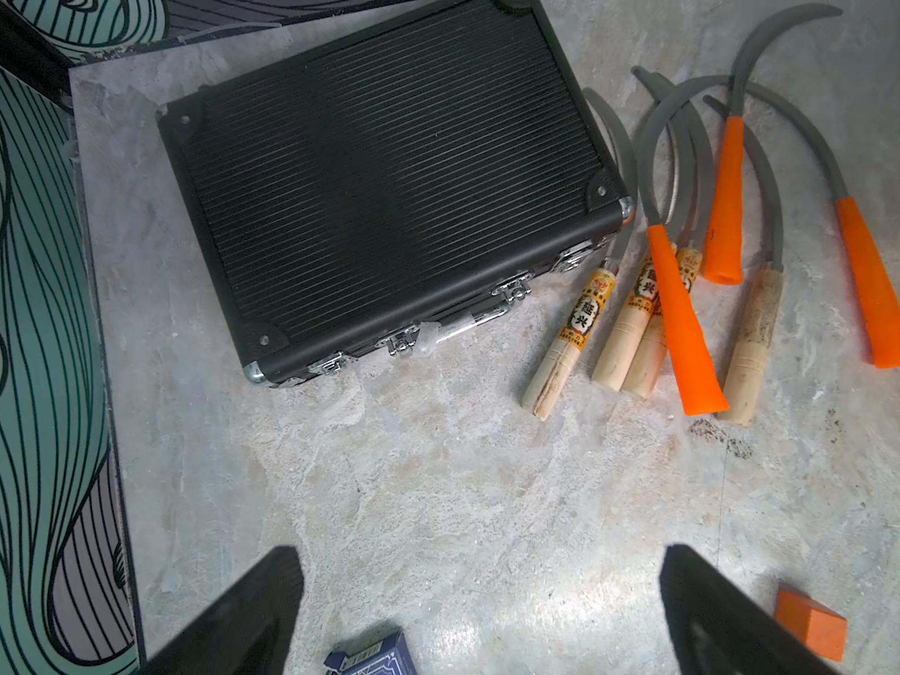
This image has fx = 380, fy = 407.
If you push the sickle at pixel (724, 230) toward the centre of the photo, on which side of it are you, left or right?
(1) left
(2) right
2
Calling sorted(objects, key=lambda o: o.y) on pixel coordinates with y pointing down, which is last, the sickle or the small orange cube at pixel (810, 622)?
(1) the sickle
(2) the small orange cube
2
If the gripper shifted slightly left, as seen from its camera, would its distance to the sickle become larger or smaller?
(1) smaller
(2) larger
2
